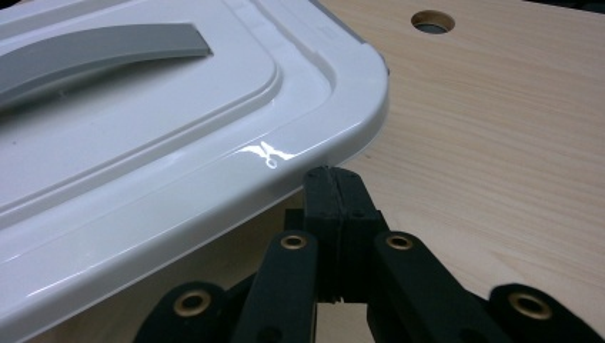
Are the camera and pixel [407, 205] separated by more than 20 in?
no
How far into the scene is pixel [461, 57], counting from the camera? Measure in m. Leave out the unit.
0.323
